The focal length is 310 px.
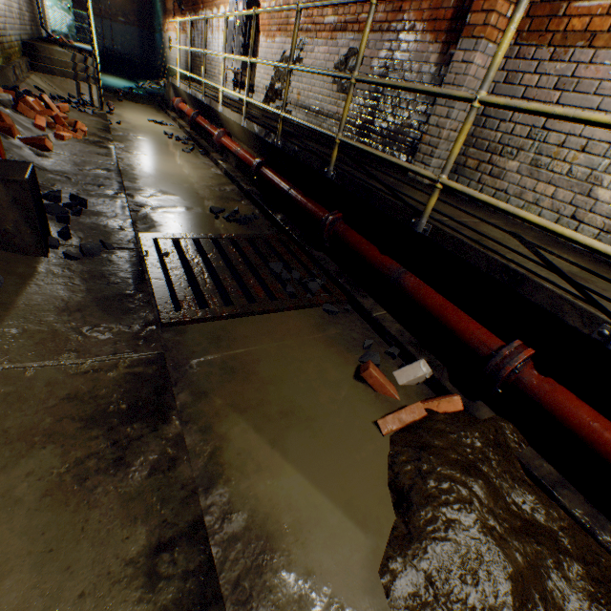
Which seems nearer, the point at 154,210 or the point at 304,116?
the point at 154,210

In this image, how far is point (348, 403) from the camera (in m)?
1.93

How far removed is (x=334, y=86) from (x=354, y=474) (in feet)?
17.8

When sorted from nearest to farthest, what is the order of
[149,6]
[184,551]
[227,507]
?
[184,551] < [227,507] < [149,6]

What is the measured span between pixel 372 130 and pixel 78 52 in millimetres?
9128

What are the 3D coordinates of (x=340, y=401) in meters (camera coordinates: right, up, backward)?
(0.22, -0.61, -1.93)

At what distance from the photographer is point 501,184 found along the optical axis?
299 centimetres

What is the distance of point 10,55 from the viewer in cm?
578

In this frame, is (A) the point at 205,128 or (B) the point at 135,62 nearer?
(A) the point at 205,128

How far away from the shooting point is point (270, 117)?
5.76 metres

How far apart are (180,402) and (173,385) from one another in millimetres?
130

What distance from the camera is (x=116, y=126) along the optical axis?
664 centimetres

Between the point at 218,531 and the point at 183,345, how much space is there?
1105mm

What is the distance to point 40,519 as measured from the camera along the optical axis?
1021mm

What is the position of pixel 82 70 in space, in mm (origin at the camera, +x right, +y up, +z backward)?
(-5464, 5768, -7488)

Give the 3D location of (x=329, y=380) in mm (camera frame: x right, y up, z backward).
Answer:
(164, -504, -2055)

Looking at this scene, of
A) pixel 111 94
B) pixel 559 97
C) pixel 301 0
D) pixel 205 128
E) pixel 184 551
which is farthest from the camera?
pixel 111 94

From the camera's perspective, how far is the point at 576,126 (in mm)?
2471

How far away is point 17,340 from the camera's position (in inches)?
60.2

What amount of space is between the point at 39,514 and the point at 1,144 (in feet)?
11.4

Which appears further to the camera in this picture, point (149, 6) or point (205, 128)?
point (149, 6)

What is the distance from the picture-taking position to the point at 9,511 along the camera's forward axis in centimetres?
101

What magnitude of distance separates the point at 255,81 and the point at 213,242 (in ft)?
20.2
